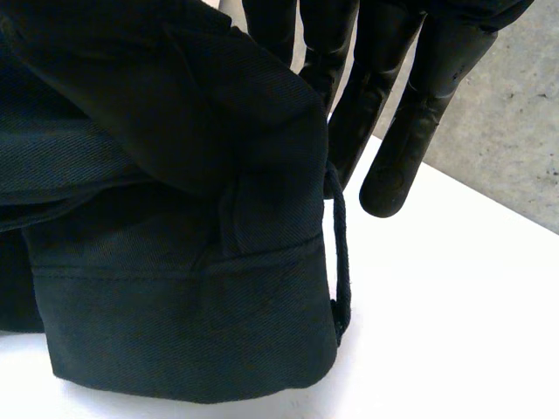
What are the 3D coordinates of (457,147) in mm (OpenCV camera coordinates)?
(309, -102, 586)

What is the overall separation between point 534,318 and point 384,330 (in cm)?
19.4

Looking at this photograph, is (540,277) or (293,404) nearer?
(293,404)

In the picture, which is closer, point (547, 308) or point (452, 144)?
point (547, 308)

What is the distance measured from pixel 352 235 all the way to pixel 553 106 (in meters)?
0.366

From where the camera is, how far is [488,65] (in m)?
0.533

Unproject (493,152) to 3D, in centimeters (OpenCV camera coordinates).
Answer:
(35.3, -8.8, 55.4)

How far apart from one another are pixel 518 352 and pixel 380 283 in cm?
15.0

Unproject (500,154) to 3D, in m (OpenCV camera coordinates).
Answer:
(0.361, -0.085, 0.548)

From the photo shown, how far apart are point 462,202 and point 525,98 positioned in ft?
0.591

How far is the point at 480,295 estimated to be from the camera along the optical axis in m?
0.393

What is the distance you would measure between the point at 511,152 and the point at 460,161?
7.4cm

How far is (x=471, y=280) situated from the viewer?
40.8 cm

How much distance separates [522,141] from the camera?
527mm

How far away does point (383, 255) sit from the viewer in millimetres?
408

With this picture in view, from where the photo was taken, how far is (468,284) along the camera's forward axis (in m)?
0.403

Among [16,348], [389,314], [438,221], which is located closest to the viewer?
[16,348]

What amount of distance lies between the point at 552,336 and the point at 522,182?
260 millimetres

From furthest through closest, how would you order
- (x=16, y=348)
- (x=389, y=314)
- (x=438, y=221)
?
1. (x=438, y=221)
2. (x=389, y=314)
3. (x=16, y=348)

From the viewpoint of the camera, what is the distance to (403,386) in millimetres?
294

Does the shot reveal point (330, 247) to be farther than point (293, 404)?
Yes

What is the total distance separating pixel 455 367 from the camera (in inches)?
12.50

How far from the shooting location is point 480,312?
0.373 m
